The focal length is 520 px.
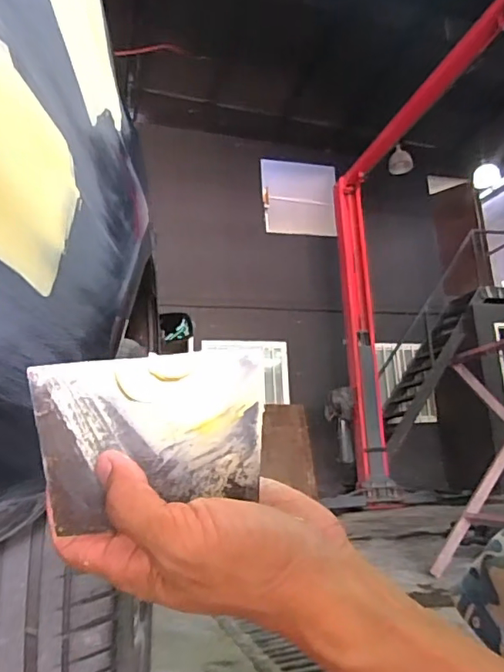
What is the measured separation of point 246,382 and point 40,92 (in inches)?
13.22

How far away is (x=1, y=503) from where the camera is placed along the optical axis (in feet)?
1.51

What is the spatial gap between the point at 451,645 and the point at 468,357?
7.707 feet

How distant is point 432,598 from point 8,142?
2.06 m

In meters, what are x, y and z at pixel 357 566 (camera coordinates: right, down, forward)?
(0.048, 0.105, 0.236)

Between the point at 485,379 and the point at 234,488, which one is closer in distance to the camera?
the point at 234,488

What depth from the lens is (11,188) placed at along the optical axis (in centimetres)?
38.1

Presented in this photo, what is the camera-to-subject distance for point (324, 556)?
22.8 centimetres

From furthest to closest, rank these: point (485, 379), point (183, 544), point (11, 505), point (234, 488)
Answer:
point (485, 379) > point (11, 505) > point (234, 488) > point (183, 544)

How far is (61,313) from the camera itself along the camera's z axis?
47.0 centimetres

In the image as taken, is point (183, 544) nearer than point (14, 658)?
Yes

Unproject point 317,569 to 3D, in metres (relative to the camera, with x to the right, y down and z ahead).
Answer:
(0.028, 0.100, 0.222)

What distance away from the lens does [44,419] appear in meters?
0.27

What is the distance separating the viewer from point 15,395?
16.22 inches

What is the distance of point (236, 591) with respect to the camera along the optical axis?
212 mm

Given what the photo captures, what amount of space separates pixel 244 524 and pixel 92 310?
0.37 m

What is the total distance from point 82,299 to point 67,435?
0.28 m

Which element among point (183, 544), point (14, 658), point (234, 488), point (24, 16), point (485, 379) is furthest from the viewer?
point (485, 379)

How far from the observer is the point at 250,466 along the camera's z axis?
0.25 m

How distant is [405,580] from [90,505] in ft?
7.69

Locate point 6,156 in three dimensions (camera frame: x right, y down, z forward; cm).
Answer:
(-17.7, -12.9, 37.5)

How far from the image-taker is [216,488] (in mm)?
254

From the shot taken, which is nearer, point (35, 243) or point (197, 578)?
point (197, 578)
